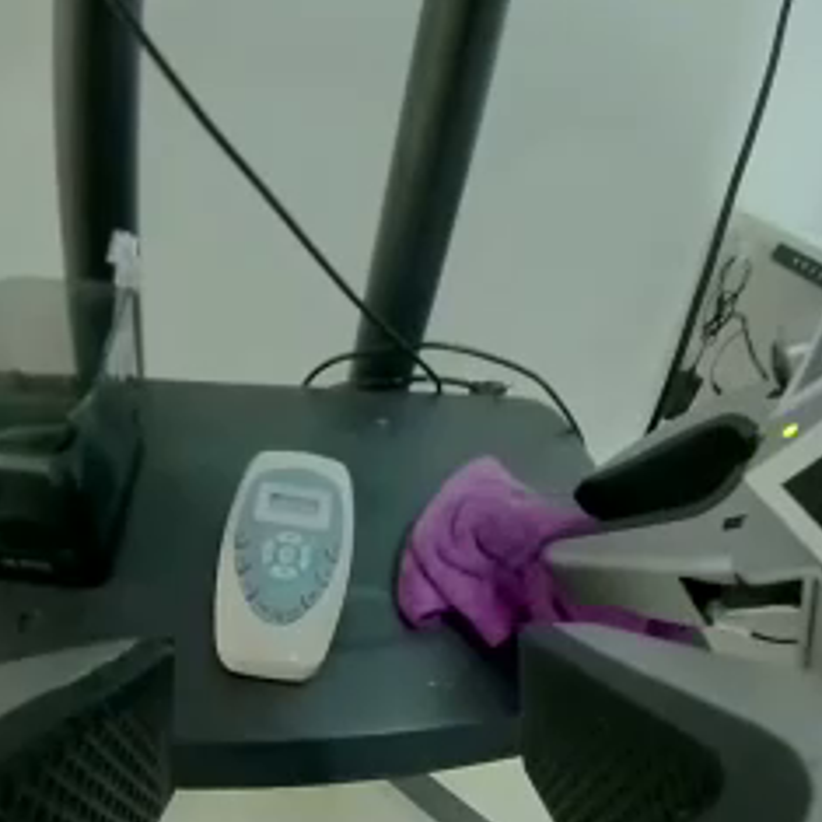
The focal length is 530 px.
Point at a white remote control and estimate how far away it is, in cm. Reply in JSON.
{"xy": [281, 561], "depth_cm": 22.0}
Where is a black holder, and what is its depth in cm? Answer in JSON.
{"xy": [26, 477], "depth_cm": 18.1}
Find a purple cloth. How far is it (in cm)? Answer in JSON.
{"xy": [470, 547], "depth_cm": 23.4}
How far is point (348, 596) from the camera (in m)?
0.236
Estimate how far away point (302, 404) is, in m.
0.350
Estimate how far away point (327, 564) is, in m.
0.220
